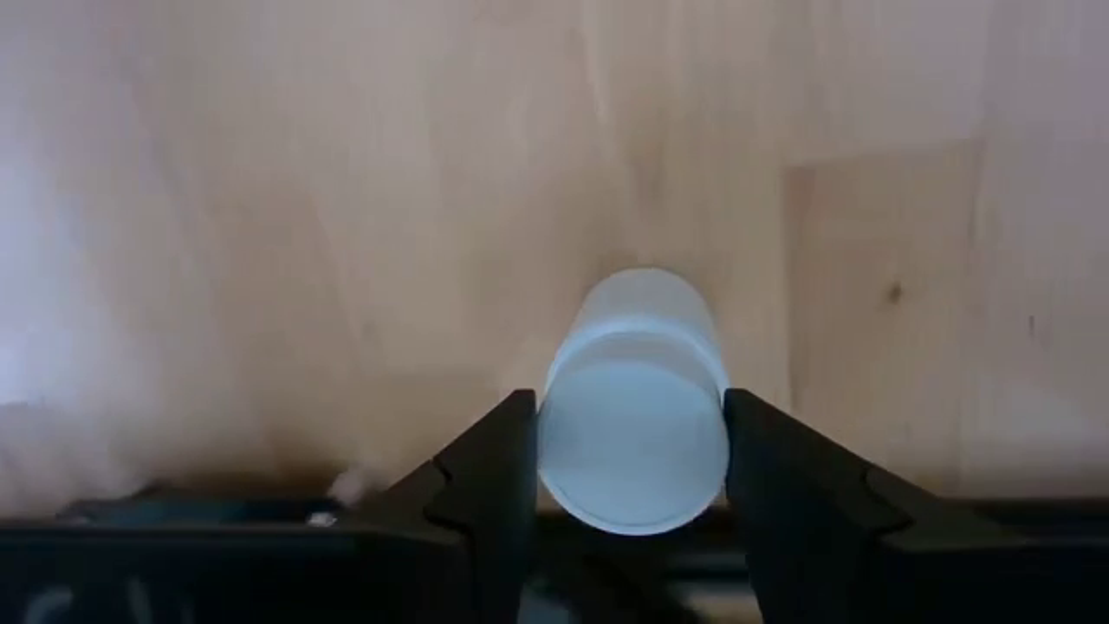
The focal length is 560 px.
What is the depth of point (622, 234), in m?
0.16
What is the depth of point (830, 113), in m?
0.14
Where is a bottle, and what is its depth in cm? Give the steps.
Position in the image: (633, 422)
Endpoints: (541, 402), (723, 402)
Span in the image = 723 - 541 = 182 px
True span ≈ 3.0 cm
Distance = focal length × true span / span in the image = 560 × 3.0 / 182 = 9.2 cm
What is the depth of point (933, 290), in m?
0.15
